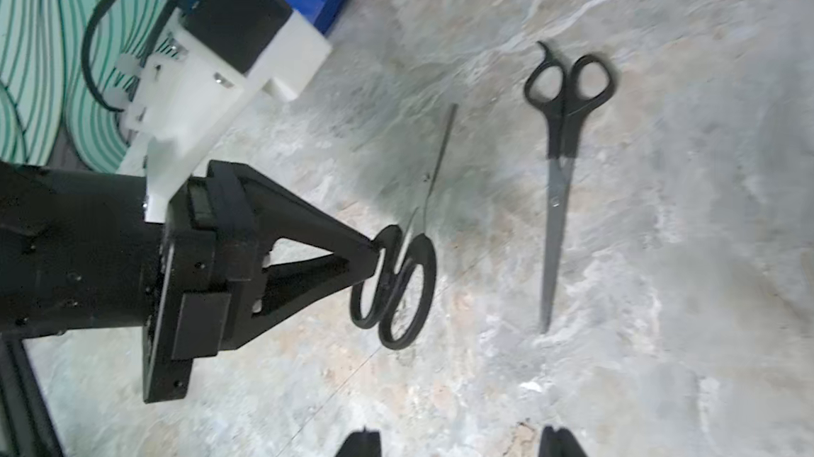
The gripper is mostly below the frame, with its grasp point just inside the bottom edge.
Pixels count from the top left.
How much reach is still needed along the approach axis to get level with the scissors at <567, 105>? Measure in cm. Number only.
20.7
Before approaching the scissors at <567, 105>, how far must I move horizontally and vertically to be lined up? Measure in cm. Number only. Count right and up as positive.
(6.7, 0.1)
